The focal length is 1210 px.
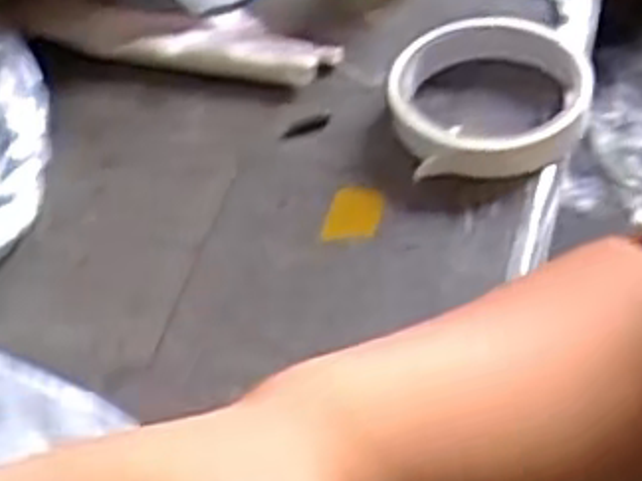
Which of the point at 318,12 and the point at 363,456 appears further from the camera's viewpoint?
the point at 318,12

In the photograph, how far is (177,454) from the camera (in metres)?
0.227

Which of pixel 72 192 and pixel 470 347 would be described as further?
pixel 72 192

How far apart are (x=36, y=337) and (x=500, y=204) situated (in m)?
0.188

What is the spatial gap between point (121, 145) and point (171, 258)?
0.072 m

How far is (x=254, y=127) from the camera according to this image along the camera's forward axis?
536 mm

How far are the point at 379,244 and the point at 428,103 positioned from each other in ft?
0.274

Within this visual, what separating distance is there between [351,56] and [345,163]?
0.213ft

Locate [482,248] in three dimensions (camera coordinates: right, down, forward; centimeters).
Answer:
(6.4, 0.3, 48.1)

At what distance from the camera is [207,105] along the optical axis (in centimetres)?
54.6

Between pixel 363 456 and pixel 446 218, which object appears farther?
pixel 446 218

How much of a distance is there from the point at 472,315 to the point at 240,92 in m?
0.246

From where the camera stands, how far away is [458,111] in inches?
20.78

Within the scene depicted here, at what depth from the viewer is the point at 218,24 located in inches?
22.73

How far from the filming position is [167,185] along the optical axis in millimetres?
524

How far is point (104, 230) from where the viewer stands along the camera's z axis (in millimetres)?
507

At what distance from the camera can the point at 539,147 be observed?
0.495 metres

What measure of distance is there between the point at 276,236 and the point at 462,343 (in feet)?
0.600

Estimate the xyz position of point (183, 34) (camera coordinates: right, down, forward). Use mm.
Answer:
(-63, -95, 571)

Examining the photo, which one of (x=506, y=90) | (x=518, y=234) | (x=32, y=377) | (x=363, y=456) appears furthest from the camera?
(x=506, y=90)

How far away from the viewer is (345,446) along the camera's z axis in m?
0.259

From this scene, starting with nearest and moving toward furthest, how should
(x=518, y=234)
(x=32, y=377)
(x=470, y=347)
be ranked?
(x=470, y=347) → (x=32, y=377) → (x=518, y=234)

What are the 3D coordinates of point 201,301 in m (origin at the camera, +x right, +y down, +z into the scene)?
(-0.045, 0.023, 0.463)
